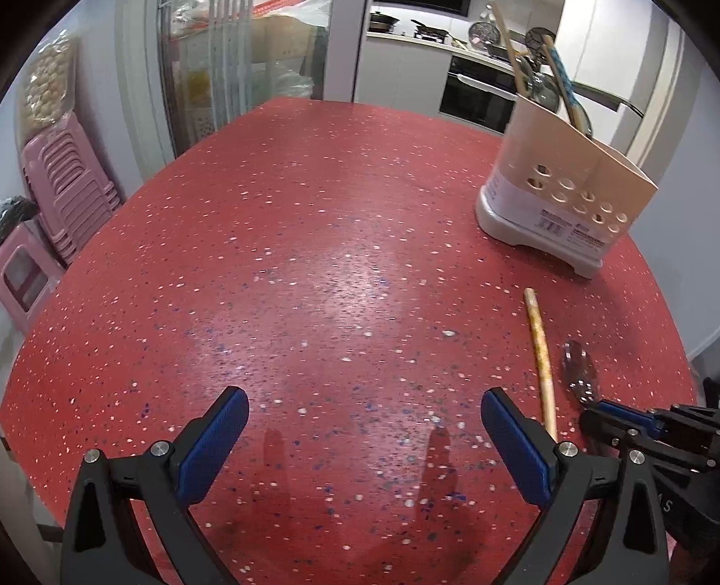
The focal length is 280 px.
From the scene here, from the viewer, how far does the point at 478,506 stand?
104 millimetres

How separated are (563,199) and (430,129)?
1.102ft

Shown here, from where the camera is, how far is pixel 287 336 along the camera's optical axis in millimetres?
158

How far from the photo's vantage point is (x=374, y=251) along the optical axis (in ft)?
0.69

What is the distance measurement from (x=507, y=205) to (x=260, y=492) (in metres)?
0.27

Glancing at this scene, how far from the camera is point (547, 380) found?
14.5 centimetres

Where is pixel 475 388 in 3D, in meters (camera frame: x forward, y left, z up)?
(0.147, -0.068, -0.055)

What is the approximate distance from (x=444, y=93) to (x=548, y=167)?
183.9 cm

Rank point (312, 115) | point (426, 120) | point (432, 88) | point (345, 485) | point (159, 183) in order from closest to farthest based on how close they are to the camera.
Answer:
point (345, 485) < point (159, 183) < point (312, 115) < point (426, 120) < point (432, 88)

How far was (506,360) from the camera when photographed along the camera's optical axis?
16.0 centimetres

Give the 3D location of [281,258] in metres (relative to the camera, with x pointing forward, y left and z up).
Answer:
(0.196, 0.056, 0.024)

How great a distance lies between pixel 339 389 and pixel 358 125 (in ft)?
1.35

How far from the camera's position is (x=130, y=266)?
179 millimetres

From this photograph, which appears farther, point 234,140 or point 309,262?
point 234,140

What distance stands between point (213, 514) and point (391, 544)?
87 mm

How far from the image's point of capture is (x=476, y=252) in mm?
223

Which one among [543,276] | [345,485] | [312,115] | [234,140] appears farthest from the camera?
[312,115]

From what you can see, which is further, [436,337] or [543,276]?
[543,276]

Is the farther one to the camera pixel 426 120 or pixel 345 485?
pixel 426 120

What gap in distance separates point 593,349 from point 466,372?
5.25 inches

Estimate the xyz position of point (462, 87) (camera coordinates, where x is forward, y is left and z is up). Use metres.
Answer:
(1.388, -0.657, 1.357)

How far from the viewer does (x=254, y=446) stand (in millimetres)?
117

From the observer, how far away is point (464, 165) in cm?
34.1
